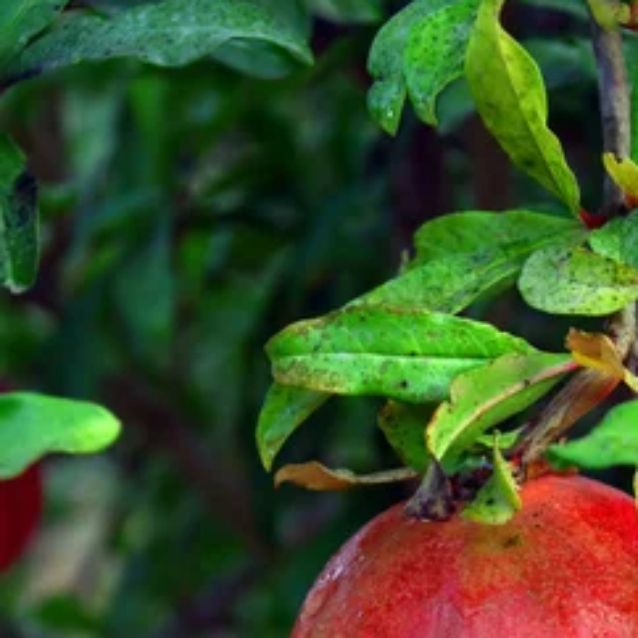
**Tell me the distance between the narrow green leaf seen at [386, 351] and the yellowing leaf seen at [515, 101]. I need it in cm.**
about 5.5 cm

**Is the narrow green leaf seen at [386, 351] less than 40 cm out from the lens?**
no

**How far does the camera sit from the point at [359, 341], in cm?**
about 53.3 cm

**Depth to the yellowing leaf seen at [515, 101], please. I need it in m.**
about 0.544 m

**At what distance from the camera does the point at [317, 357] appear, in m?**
about 0.534 m

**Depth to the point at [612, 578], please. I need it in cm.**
about 54.4 cm

